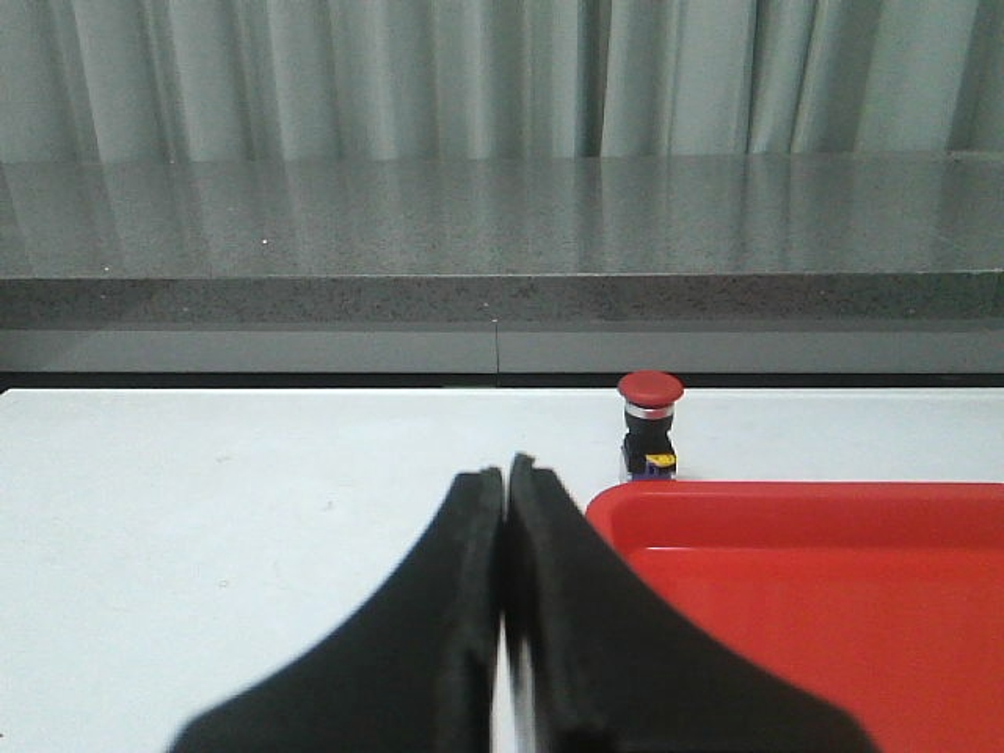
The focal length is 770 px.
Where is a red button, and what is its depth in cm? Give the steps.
Pixel: (643, 388)
Endpoints: (618, 389), (683, 389)
Size in pixels = 683 - 618 = 65 px
Real size ≈ 3.8 cm
Distance from the camera = focal length × real size / size in pixels = 770 × 3.8 / 65 = 45.0 cm
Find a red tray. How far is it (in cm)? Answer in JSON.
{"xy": [855, 589], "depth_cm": 40.2}
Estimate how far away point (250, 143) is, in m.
1.233
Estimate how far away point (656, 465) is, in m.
0.461
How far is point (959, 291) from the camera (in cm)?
58.6
